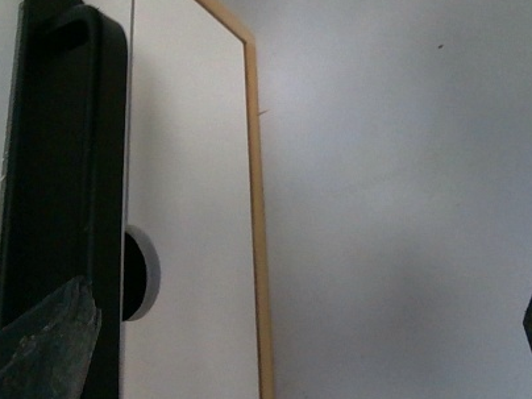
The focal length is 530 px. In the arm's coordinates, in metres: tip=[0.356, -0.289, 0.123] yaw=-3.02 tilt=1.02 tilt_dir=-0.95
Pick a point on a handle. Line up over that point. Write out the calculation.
Handle: at (63, 206)
Where the gripper would land: (518, 351)
Gap right in the image ≈ -0.100 m
Gap up in the image ≈ 0.041 m
Image right, in the arm's axes = (cos(yaw), sin(yaw)) = (cos(-3.02), sin(-3.02)) = (-0.993, -0.121)
Image up, in the arm's axes = (-sin(yaw), cos(yaw)) = (0.121, -0.993)
Move = gap right × image right + gap up × image up = -0.100 × (-0.993, -0.121) + 0.041 × (0.121, -0.993) = (0.104, -0.029) m
Goal = tip + move = (0.356, -0.289) + (0.104, -0.029) = (0.460, -0.318) m
Distance to move = √(0.104² + (-0.029)²) = 0.108 m
Already lined up (within 0.02 m)? 0.108 ≥ 0.02, so no
